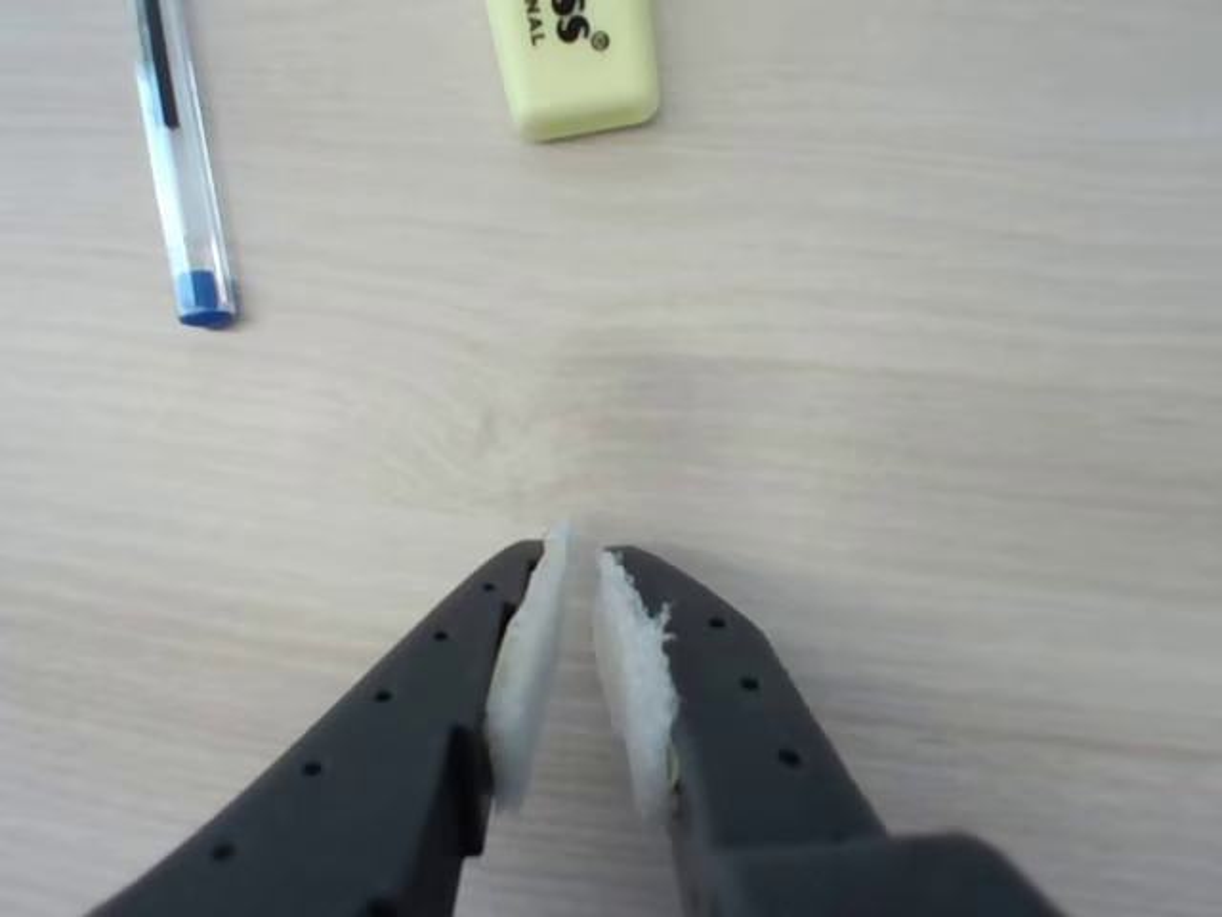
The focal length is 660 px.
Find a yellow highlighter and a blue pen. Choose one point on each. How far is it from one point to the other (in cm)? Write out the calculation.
Yellow highlighter: at (575, 67), depth ~ 12.5 cm
Blue pen: at (182, 163), depth ~ 14.0 cm
Difference across the image ~ 8.3 cm
Depth difference = 14.0 - 12.5 = 1.5 cm
Distance = sqrt(difference across the image**2 + depth difference**2) = sqrt(8.3**2 + 1.5**2) = 8.4 cm
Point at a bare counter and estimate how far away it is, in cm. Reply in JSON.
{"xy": [919, 383], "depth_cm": 12.8}
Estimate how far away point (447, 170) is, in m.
0.14
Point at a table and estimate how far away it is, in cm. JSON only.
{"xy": [919, 342], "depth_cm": 12.8}
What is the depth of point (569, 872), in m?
0.13
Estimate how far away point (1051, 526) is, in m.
0.12
